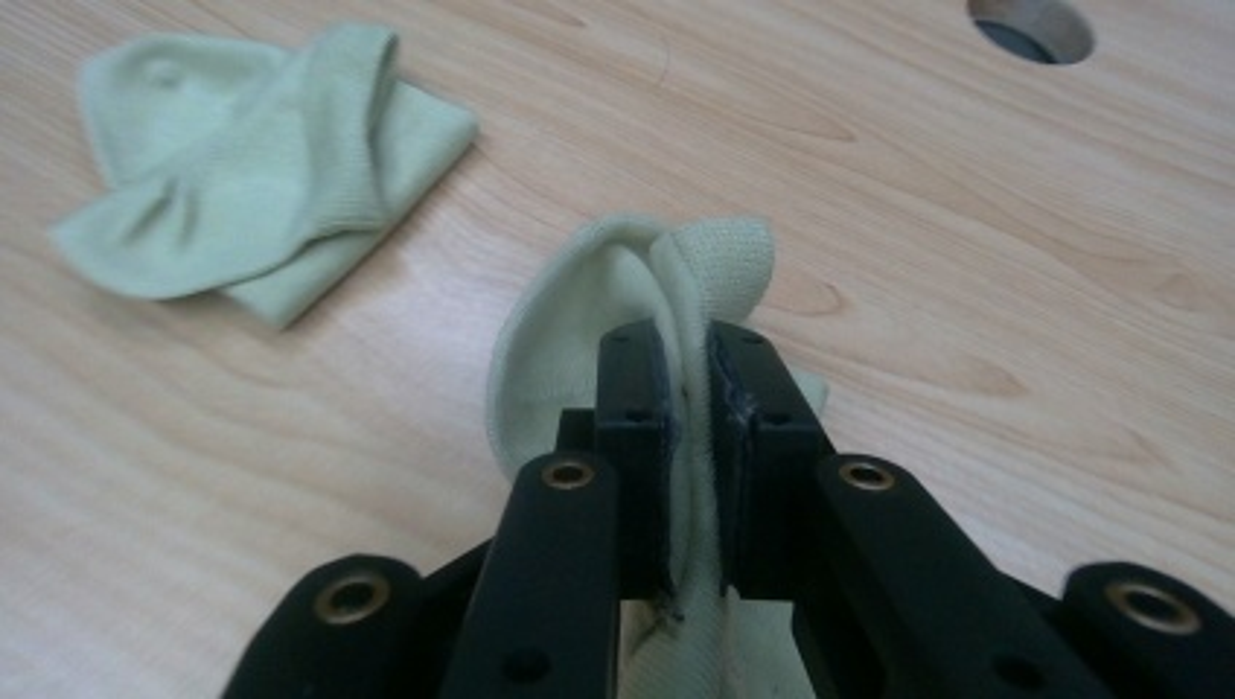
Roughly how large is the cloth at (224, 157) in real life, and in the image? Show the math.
True size ~ 8.5 cm
Edges: (88, 133), (424, 193)
Size in pixels = sqrt((424 - 88)**2 + (193 - 133)**2) = 341 px
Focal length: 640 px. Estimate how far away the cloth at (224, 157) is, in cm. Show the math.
Depth = focal length * true size / size in pixels = 640 * 8.5 / 341 = 16.0 cm
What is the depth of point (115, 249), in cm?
14.3
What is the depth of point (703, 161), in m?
0.193
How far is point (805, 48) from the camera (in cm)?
22.5
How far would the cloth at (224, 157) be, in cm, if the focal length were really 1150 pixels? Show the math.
Depth = focal length * true size / size in pixels = 1150 * 8.5 / 341 = 28.7 cm
